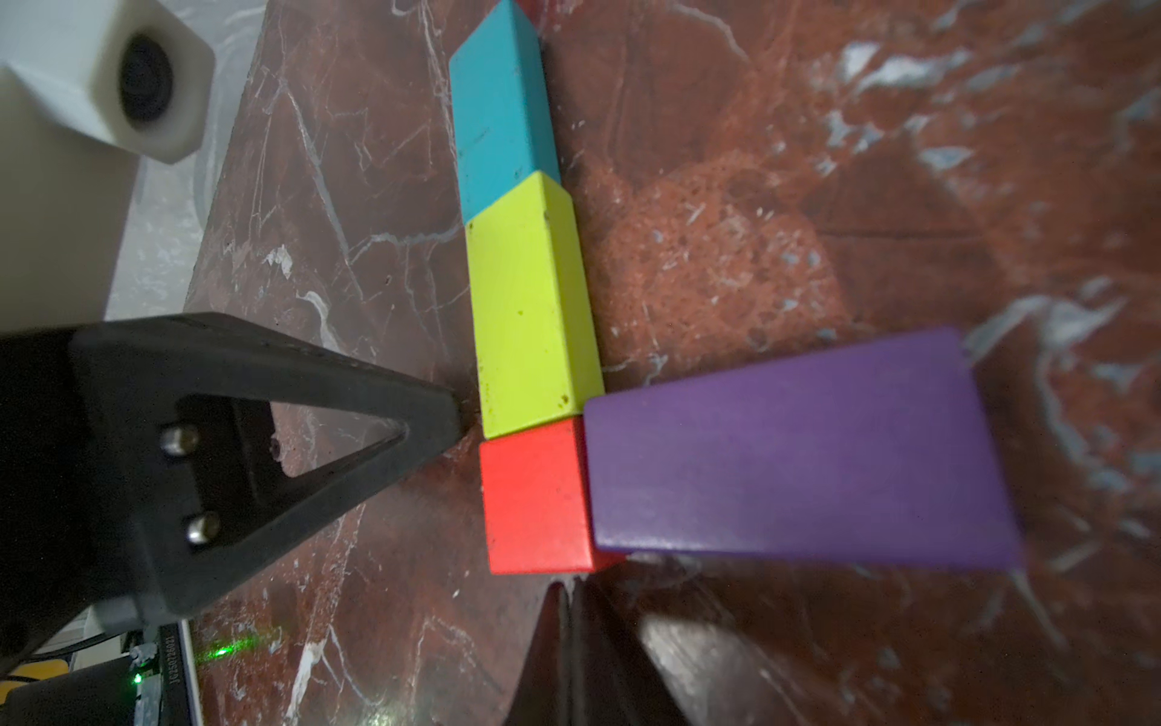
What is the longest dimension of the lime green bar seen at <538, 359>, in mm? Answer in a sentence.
Physically, the lime green bar seen at <538, 359> is about 59 millimeters in length.
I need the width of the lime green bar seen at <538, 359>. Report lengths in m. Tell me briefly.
The lime green bar seen at <538, 359> measures 0.032 meters across.
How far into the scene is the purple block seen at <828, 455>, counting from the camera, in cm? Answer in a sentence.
Measured from the camera, the purple block seen at <828, 455> is 6.0 centimeters away.
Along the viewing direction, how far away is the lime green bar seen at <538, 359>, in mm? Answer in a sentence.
From where the picture was taken, the lime green bar seen at <538, 359> is about 96 millimeters away.
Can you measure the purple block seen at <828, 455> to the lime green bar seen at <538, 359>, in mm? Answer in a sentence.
Between the purple block seen at <828, 455> and the lime green bar seen at <538, 359>, the distance is 60 millimeters.
